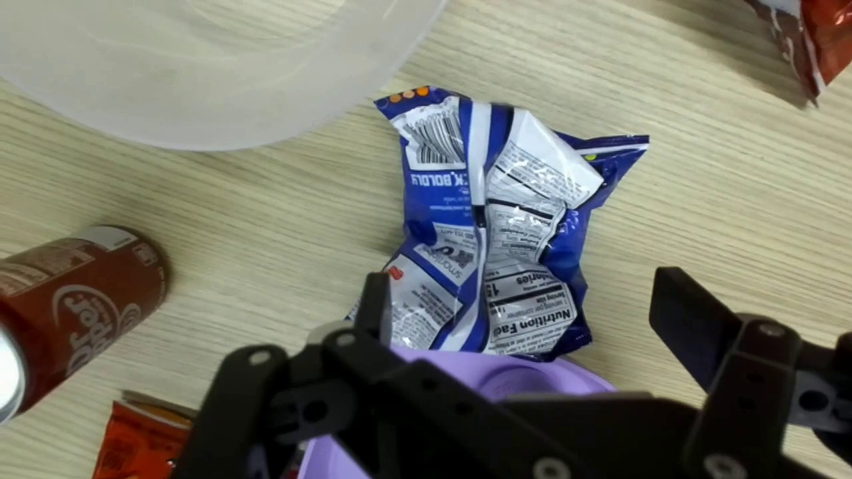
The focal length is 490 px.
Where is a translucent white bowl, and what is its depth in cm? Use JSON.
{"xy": [182, 74], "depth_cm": 23.5}
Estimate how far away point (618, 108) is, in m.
0.256
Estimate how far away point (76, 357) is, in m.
0.198
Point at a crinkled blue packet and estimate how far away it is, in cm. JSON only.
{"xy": [510, 180], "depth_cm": 21.8}
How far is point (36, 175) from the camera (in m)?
0.258
